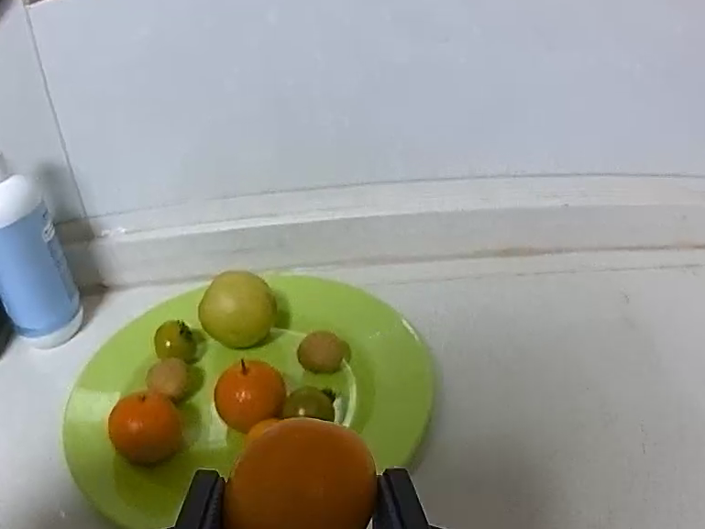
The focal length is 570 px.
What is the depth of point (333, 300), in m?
0.385
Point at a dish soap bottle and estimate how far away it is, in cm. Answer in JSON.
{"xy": [8, 216], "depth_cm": 34.5}
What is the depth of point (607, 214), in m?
0.406
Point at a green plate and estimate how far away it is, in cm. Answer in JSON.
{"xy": [385, 382], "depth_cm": 32.3}
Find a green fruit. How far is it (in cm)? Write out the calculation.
Pixel: (237, 308)
Opposite edges: (217, 340), (259, 278)
Span in pixels = sqrt((259 - 217)^2 + (340 - 278)^2) = 75 px
Actual span ≈ 4.8 cm
Distance from the camera = focal length * actual span / span in pixels = 570 * 4.8 / 75 = 36.5 cm
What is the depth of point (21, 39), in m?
0.346
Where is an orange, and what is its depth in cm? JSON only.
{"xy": [303, 481], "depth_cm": 10.6}
